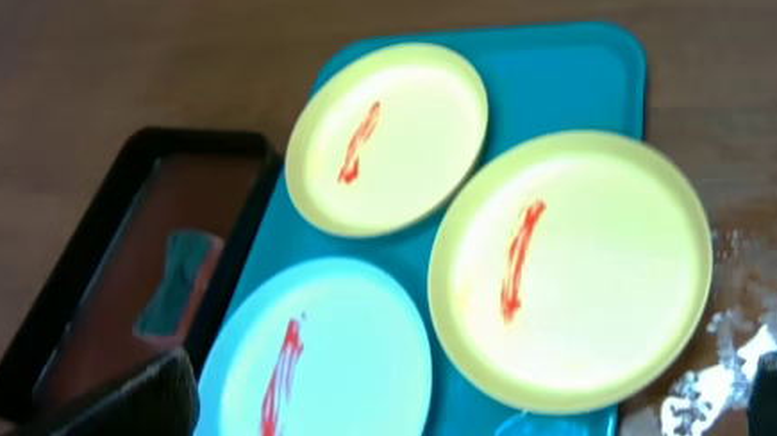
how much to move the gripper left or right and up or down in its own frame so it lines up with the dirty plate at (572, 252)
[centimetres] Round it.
right: 7 centimeters and down: 15 centimeters
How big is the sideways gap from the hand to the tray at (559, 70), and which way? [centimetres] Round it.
right: 7 centimeters
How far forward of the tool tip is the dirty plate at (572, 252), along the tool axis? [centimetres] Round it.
roughly 27 centimeters
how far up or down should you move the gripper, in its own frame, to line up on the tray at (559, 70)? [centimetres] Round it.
down: 6 centimeters
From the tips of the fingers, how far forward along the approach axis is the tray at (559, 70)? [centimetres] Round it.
roughly 41 centimeters
